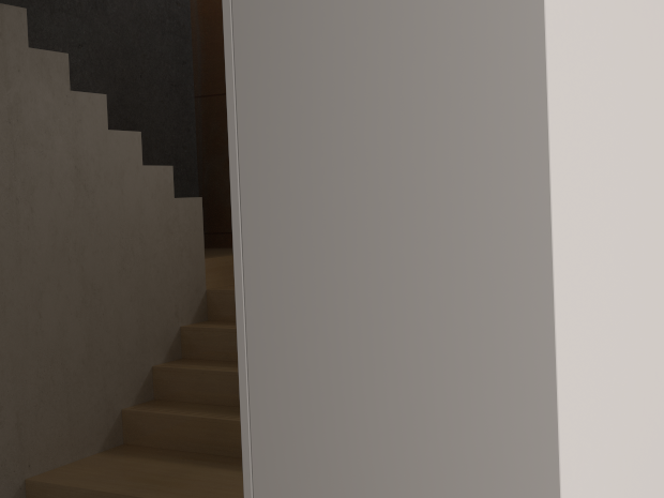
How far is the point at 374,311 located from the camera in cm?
161

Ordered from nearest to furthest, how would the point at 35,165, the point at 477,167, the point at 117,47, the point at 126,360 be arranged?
the point at 477,167 → the point at 35,165 → the point at 126,360 → the point at 117,47

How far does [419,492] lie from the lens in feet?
5.22

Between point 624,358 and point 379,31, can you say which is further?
point 624,358

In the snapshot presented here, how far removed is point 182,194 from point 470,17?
5.29 metres

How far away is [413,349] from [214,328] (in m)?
3.75

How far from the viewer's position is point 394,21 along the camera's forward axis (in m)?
1.56

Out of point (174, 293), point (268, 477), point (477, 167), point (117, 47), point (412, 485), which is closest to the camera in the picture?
point (477, 167)

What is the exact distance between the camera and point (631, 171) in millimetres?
1920

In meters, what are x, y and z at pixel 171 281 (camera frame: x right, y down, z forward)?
(-0.89, 0.18, 5.29)

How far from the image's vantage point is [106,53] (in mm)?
5984

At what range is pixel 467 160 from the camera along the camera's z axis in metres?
1.51

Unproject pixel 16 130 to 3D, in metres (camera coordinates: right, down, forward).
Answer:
(-1.44, -0.54, 4.34)

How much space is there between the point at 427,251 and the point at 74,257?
341 centimetres

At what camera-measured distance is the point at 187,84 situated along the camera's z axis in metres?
6.69

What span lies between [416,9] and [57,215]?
3.36 m

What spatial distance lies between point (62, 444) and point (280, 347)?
3205 millimetres

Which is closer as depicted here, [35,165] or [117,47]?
[35,165]

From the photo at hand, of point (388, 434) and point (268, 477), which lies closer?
point (388, 434)

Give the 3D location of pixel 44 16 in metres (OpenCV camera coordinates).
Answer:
(-1.68, -1.36, 5.54)

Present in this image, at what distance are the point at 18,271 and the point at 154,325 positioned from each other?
0.98m

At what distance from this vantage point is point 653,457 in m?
2.07

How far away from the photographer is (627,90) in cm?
190
